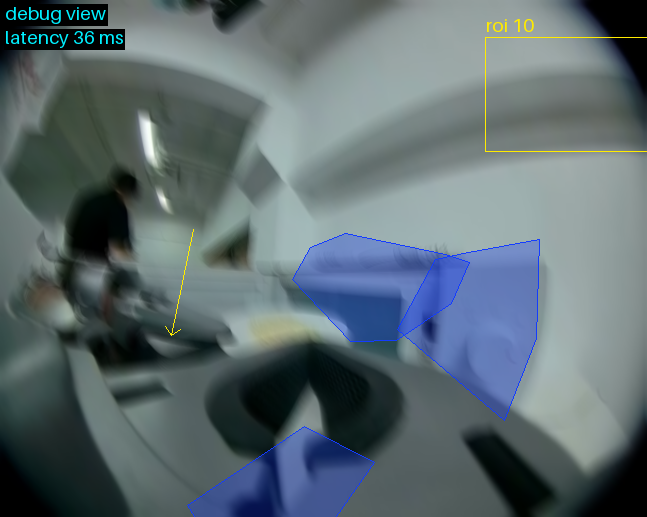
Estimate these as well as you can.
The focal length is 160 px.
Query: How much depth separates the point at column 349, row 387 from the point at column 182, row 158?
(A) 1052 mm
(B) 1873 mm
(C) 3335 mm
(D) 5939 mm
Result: (B)
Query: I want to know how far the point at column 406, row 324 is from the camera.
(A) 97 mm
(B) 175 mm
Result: (B)
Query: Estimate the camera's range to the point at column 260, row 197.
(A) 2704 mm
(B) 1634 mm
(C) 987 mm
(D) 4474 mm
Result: (C)
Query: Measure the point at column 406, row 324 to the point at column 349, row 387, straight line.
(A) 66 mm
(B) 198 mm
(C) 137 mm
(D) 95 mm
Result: (C)
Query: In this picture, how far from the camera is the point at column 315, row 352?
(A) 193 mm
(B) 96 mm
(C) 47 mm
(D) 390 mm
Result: (B)
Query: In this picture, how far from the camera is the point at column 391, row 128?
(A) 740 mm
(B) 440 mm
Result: (B)
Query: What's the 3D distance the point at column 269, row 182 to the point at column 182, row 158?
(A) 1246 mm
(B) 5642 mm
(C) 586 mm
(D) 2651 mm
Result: (D)
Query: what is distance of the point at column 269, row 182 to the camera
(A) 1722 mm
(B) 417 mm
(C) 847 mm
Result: (C)
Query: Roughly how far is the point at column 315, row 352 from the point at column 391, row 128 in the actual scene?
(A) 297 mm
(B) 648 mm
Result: (B)
